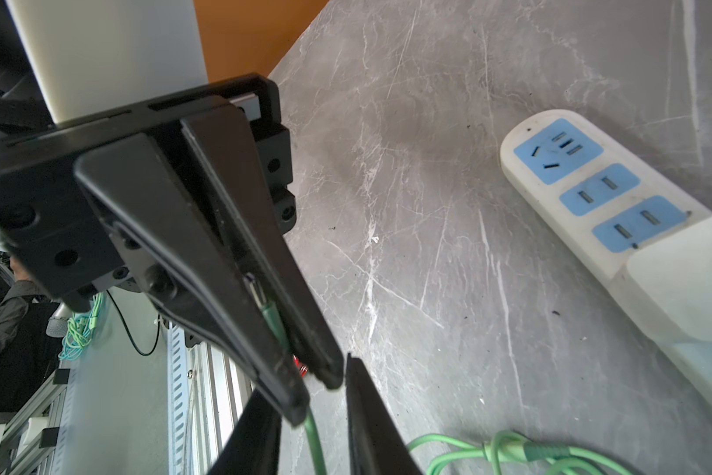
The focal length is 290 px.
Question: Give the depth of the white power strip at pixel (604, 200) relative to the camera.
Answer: 16.6 cm

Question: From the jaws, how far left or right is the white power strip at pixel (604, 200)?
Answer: 16.3 cm right

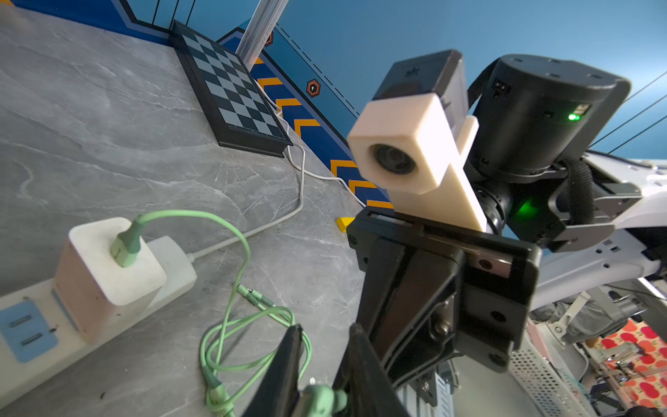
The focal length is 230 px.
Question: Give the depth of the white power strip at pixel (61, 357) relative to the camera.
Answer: 14.4 cm

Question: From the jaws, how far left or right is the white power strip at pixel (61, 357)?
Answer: 16.3 cm left

